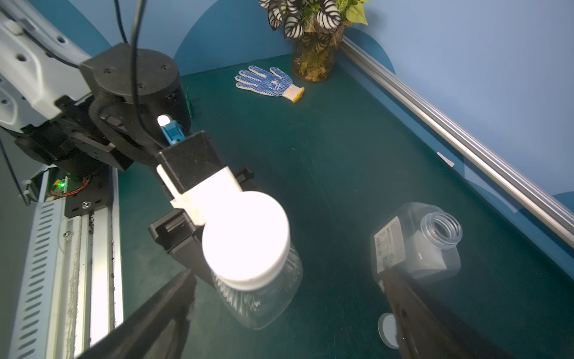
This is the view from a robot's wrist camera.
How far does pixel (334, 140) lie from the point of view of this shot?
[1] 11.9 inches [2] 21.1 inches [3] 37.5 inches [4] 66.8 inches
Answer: 2
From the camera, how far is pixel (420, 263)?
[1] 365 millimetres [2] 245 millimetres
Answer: 2
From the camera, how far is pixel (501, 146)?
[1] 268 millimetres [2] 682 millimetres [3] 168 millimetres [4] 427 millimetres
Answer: 4
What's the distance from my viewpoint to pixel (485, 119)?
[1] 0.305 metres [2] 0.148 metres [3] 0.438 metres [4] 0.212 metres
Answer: 3
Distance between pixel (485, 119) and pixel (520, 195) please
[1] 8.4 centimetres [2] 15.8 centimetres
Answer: 2
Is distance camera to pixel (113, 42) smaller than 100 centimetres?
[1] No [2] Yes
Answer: 2
